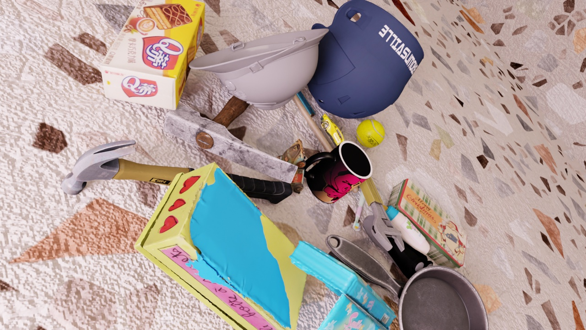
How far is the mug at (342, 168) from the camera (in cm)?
78.7
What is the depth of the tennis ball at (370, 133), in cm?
98.0
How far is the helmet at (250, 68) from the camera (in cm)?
72.5
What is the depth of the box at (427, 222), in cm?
93.7
